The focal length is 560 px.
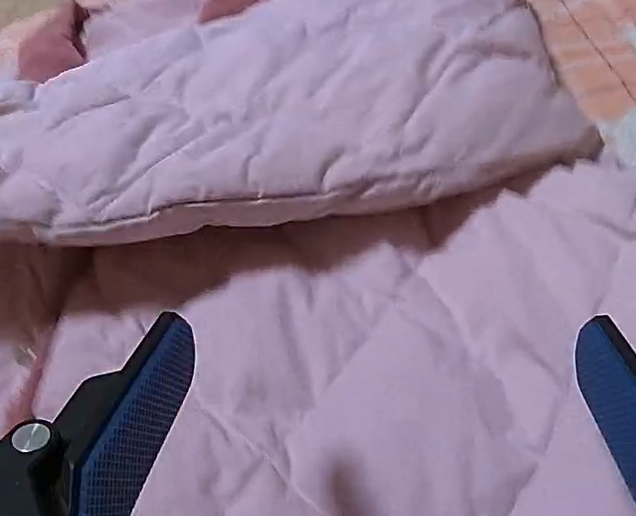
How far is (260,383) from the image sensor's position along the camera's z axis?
191 millimetres

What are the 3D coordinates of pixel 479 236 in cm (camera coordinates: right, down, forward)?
(5.9, -0.7, 20.0)

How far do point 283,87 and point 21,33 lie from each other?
53.1 centimetres

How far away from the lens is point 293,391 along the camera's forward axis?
7.30 inches

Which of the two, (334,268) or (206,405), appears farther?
(334,268)

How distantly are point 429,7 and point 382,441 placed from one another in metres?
0.201

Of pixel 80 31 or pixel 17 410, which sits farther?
pixel 80 31

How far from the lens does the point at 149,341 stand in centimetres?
10.6

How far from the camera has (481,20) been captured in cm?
24.3

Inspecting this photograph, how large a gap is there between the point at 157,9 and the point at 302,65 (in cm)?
25.0

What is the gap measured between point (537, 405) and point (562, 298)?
1.55 inches

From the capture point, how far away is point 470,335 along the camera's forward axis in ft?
0.586

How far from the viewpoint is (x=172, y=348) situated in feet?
0.358

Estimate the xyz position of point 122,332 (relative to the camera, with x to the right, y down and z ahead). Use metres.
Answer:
(-0.081, 0.033, 0.222)

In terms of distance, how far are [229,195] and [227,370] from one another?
0.207 ft

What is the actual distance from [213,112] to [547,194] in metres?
0.144

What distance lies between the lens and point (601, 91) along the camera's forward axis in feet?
0.891

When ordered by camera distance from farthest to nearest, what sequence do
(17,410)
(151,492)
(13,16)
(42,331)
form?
(13,16), (42,331), (17,410), (151,492)

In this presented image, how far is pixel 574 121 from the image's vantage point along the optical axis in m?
0.213

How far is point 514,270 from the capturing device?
18.6 centimetres

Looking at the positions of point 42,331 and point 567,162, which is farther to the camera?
point 42,331

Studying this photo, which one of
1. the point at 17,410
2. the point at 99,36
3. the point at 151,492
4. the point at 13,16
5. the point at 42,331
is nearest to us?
the point at 151,492

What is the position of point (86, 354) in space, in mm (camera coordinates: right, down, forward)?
(-97, 42, 218)
